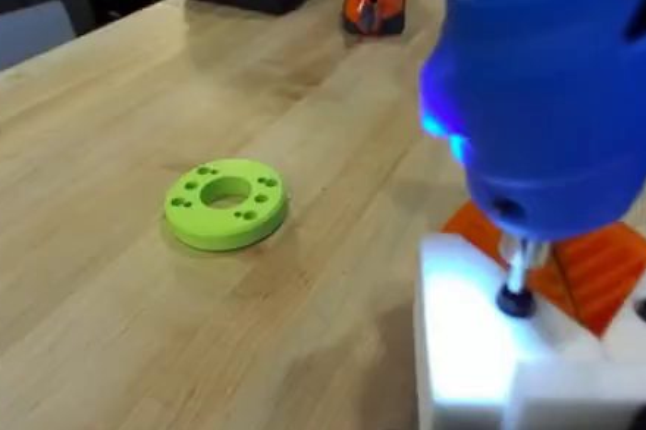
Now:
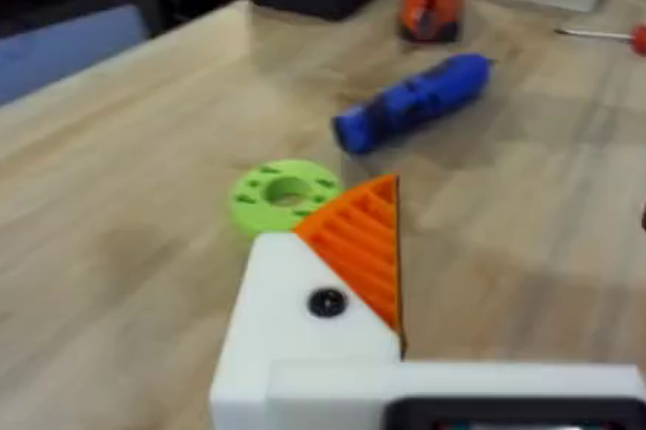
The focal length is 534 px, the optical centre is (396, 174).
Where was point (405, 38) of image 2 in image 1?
[348, 32]
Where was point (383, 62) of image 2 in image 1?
[326, 56]
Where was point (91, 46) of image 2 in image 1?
[15, 45]
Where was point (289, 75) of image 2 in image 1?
[228, 71]
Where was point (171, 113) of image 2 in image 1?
[99, 114]
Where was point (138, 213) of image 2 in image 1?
[64, 222]
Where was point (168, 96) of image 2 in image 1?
[96, 95]
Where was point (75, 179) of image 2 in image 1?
out of view
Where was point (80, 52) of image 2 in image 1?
[2, 51]
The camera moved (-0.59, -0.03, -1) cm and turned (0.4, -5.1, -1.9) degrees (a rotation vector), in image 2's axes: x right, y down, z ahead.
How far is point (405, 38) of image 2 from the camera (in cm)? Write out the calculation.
In image 1: (348, 32)
Lens distortion: small
With the camera's turn undone = (348, 32) rotated by (-0.4, 5.1, 1.9) degrees = (400, 36)
Disparity in x = 400 - 405 = -5 px, too small to triangulate
Depth ≈ 70.5 cm
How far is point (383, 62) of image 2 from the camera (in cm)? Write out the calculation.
In image 1: (326, 56)
Lens distortion: small
With the camera's turn undone = (326, 56) rotated by (-0.4, 5.1, 1.9) degrees = (378, 59)
Disparity in x = 378 - 383 = -5 px, too small to triangulate
Depth ≈ 65.5 cm
